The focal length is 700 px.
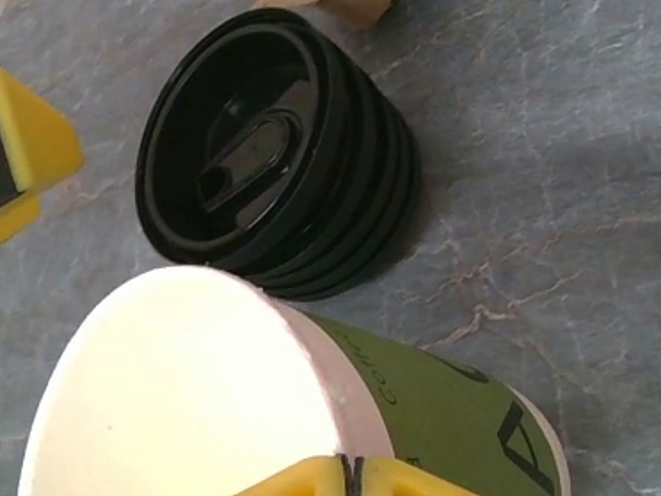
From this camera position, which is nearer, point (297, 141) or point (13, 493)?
point (297, 141)

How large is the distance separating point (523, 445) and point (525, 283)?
77 mm

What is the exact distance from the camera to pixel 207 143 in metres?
0.258

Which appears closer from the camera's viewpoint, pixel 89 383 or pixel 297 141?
pixel 89 383

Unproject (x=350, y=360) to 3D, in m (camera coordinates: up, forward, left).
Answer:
(-0.018, 0.113, -0.003)

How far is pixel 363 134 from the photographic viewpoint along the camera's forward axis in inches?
8.60

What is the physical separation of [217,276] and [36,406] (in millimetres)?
285

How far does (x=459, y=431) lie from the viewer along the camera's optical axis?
134 millimetres

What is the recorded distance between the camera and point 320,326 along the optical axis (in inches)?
4.54

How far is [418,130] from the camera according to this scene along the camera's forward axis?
0.277 metres

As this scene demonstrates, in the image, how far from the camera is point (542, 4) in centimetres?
26.2

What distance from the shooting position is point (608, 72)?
0.238m

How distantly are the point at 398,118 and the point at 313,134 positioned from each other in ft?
0.162

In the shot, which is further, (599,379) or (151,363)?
(599,379)

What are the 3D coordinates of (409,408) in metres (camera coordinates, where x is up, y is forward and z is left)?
(-0.027, 0.119, -0.014)

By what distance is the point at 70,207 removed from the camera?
1.314 ft

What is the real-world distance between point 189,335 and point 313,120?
3.67 inches

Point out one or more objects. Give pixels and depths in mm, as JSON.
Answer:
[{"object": "coffee cup", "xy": [194, 434], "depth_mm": 149}]
